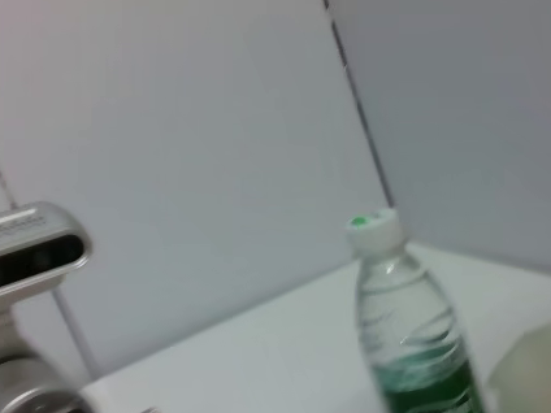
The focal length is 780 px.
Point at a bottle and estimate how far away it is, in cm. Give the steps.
Pixel: (420, 381)
Edge pixels: (372, 375), (466, 337)
Apparent size = √((466 − 372)² + (375 − 337)²) = 101 px
True size ≈ 5.8 cm
Distance from the camera = focal length × true size ÷ apparent size = 780 × 5.8 ÷ 101 = 44.8 cm
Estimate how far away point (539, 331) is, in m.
0.511
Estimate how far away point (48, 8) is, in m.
0.790
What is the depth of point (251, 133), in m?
0.888
